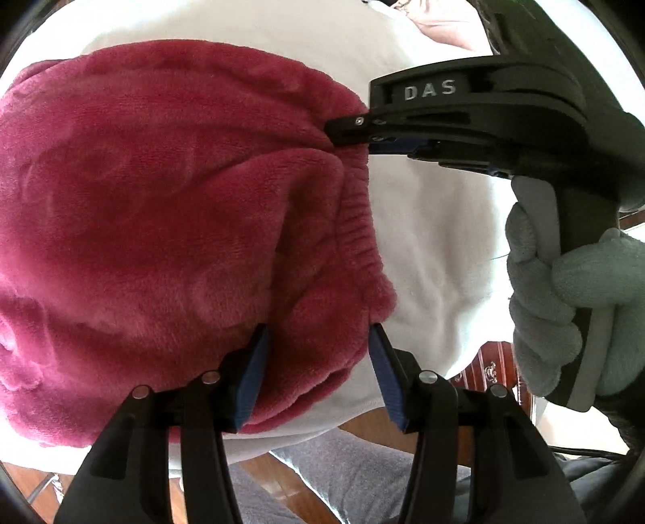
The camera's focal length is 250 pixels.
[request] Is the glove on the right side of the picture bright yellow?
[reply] No, it's grey.
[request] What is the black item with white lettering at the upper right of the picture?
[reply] It is a hand-held gripper tool marked "DAS".
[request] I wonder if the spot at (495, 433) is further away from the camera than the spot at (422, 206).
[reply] no
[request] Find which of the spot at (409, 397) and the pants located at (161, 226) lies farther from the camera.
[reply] I'd go with the pants located at (161, 226).
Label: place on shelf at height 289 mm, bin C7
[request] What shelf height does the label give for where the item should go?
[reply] The label gives a shelf height of 289 mm.
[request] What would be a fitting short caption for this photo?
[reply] Grippers around a plush red fabric item
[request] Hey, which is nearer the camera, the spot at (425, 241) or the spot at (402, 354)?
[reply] The spot at (402, 354) is the nearer one.
